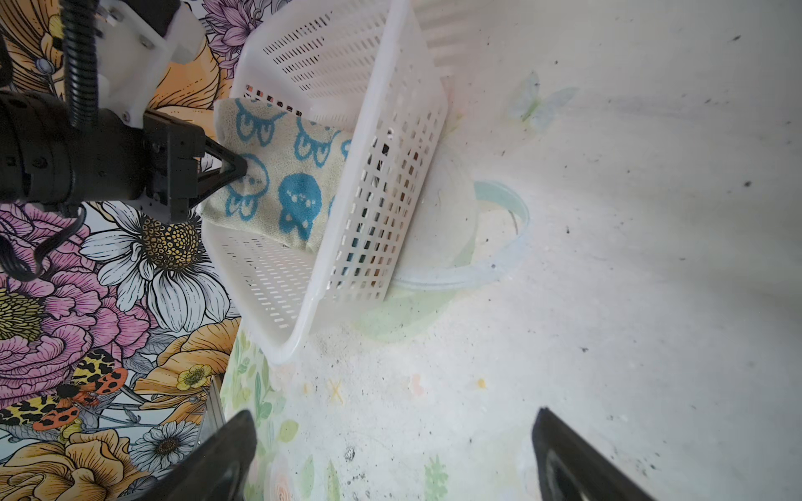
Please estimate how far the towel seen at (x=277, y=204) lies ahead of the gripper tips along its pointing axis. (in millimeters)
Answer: About 220 mm, forward only.
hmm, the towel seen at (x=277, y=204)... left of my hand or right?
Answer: My answer: left.
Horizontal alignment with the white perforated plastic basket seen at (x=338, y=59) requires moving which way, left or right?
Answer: From what I can see, left.
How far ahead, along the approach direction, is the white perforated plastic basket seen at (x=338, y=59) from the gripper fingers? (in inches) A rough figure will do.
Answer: About 11 in along the axis.
